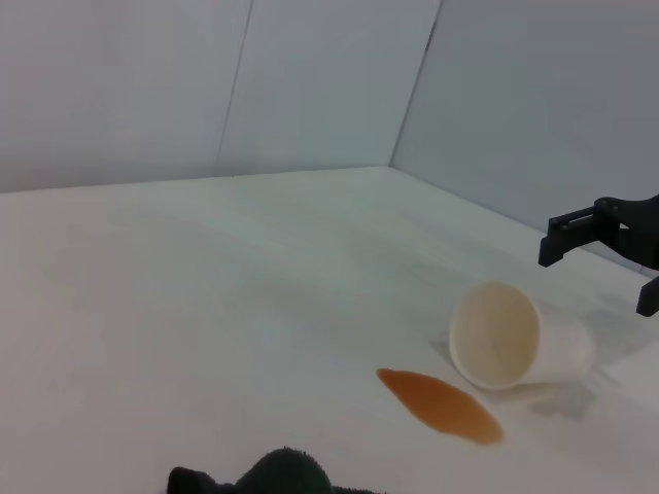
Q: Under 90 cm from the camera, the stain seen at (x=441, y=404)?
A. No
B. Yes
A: B. Yes
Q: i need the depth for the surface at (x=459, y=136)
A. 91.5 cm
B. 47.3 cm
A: A. 91.5 cm
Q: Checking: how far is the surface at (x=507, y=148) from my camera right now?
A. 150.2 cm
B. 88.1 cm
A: B. 88.1 cm
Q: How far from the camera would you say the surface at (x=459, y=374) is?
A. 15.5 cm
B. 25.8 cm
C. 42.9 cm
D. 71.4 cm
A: C. 42.9 cm
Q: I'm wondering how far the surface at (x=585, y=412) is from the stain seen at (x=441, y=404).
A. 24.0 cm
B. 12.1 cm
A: B. 12.1 cm
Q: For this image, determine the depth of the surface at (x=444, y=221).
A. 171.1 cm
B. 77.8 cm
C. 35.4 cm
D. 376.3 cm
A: B. 77.8 cm
